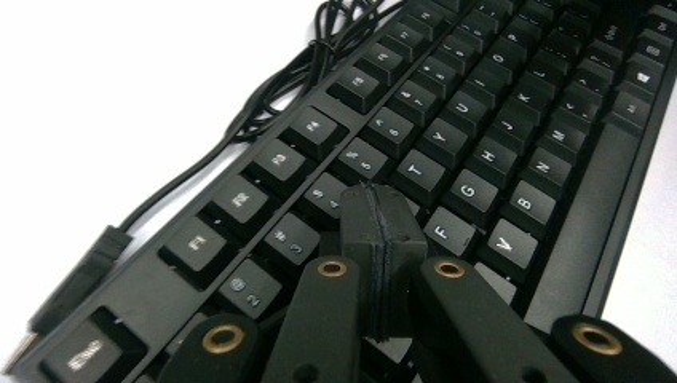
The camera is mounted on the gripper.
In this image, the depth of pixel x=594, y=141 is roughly 14 cm.
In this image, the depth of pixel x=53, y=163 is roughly 14 cm.
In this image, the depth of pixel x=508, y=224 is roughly 12 cm.
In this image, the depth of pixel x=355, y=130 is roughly 13 cm.
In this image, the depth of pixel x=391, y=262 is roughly 7 cm.
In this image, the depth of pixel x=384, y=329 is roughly 8 cm.
